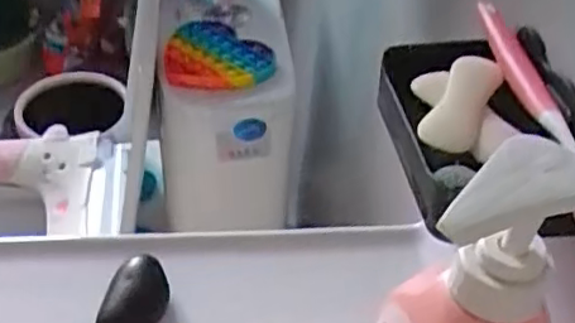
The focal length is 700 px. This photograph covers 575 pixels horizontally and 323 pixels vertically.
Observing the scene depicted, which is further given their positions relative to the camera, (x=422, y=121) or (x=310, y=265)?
(x=310, y=265)

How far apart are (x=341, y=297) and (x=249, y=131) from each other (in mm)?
342

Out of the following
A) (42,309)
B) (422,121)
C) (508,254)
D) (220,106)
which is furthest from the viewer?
(220,106)

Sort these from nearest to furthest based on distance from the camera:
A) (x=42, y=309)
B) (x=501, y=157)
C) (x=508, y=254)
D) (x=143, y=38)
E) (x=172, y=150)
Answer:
(x=501, y=157), (x=508, y=254), (x=42, y=309), (x=172, y=150), (x=143, y=38)

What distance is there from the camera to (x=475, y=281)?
26.3 cm

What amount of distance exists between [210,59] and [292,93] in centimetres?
10.6

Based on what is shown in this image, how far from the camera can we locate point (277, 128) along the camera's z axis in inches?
30.78

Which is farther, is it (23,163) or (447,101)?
(23,163)

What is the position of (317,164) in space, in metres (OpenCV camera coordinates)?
(0.047, 0.005, 1.140)

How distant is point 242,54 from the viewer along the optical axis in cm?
81.5

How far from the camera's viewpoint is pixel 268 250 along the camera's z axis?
47.6 cm

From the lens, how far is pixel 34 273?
1.441 ft

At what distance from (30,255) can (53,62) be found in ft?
6.48

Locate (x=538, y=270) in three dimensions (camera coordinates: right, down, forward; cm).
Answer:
(9.1, 4.0, 26.5)

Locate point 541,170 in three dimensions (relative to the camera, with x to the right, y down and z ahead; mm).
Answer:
(80, 3, 234)

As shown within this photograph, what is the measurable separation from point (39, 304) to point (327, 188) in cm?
75.1

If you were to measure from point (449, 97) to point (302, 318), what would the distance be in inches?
6.96

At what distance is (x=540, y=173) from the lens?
233mm

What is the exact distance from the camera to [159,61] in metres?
0.75

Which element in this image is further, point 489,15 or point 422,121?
point 489,15

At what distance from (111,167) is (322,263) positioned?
811mm

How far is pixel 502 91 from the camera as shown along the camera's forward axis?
39.8cm

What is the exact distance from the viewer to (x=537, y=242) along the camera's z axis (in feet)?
0.87
